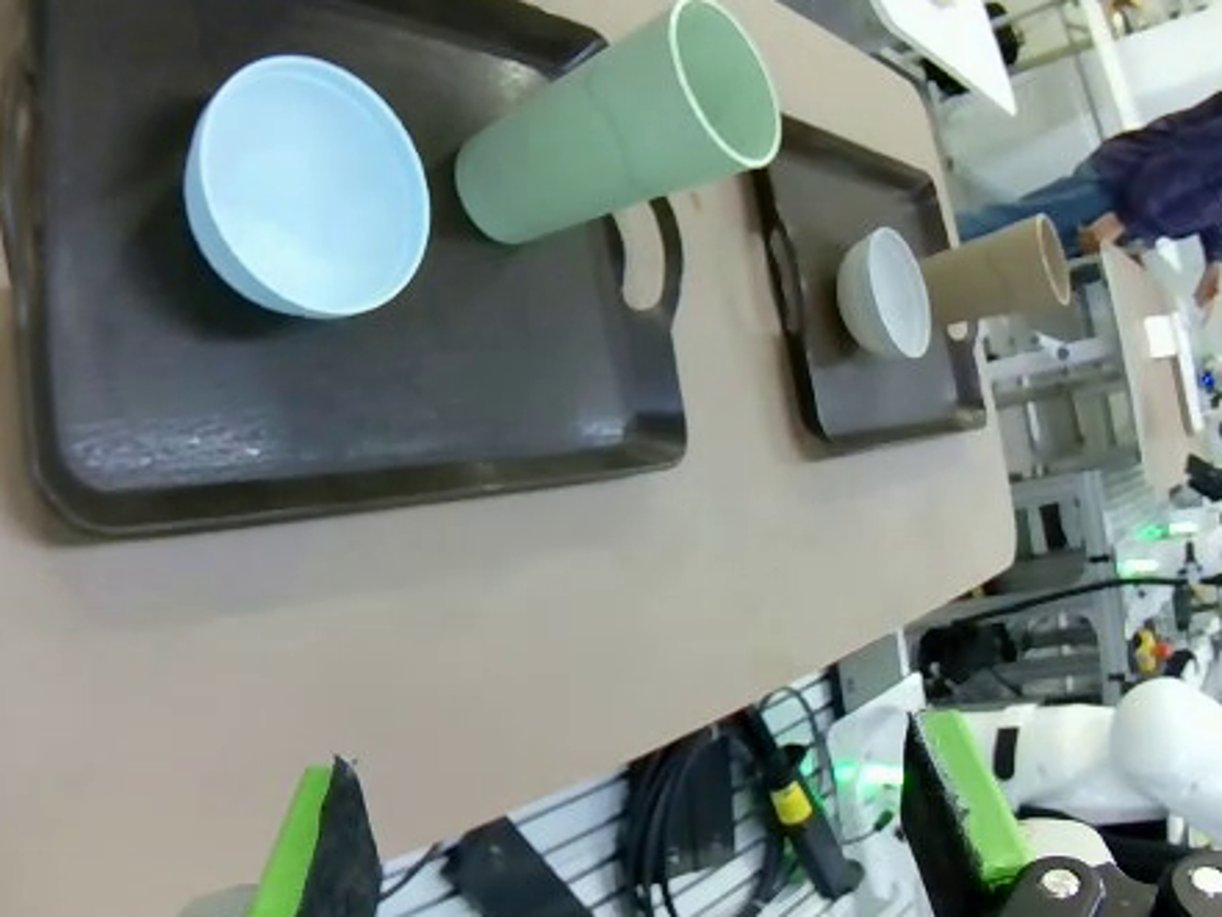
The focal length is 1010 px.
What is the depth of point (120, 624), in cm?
37.7
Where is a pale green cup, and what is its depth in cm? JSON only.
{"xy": [666, 112], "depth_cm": 45.5}
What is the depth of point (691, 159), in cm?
47.3
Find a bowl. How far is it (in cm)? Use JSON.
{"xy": [303, 178], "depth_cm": 44.2}
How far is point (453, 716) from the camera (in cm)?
52.3
